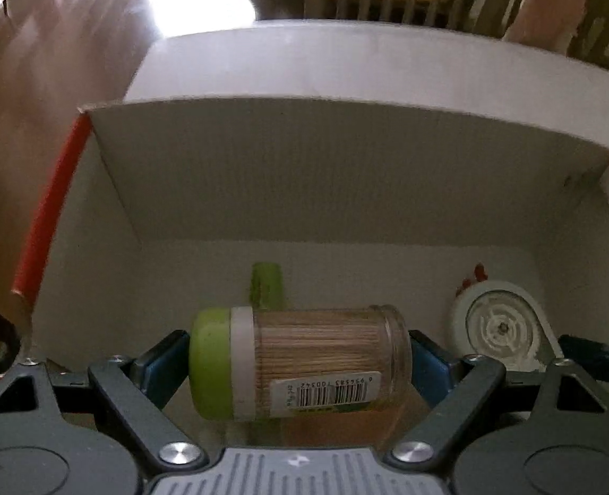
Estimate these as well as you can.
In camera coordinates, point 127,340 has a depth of 20.7 cm.
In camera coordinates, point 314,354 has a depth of 13.4 cm.
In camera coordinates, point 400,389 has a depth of 13.6 cm.
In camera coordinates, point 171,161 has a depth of 18.6 cm.
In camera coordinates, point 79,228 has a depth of 14.9 cm.
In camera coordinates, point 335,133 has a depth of 17.7 cm.
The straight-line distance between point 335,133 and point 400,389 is 11.3 cm.
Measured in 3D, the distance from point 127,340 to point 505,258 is 24.9 cm.
